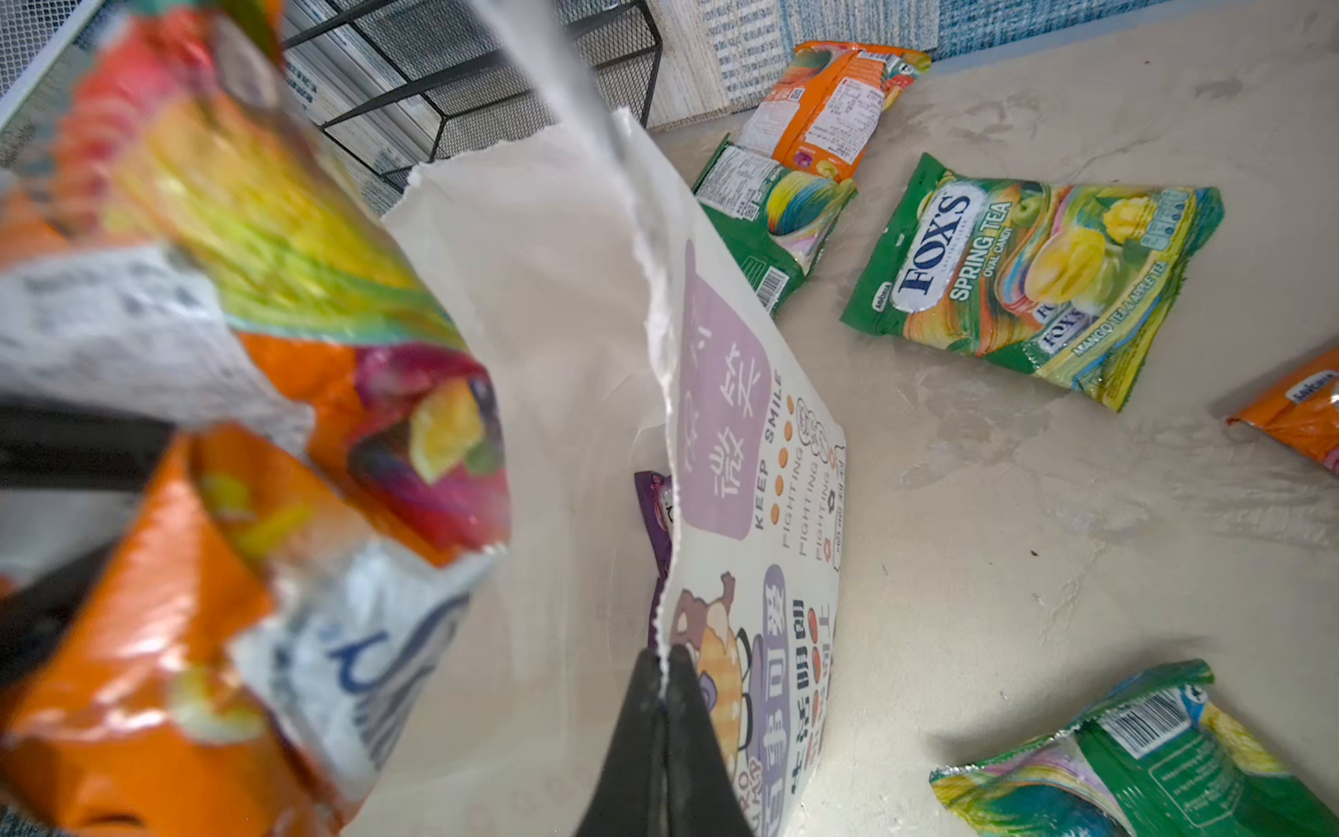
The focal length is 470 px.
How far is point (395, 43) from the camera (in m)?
0.525
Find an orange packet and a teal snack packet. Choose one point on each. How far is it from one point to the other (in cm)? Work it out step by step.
Orange packet: pixel (811, 126), depth ≈ 40.1 cm
Teal snack packet: pixel (774, 210), depth ≈ 38.7 cm
Gap in the image plane ≈ 8.2 cm
Depth gap = 40.1 - 38.7 = 1.4 cm
Distance = sqrt(gap in the image plane^2 + depth gap^2) = sqrt(8.2^2 + 1.4^2) = 8.3 cm
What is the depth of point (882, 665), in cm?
28.5
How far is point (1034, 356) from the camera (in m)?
0.283
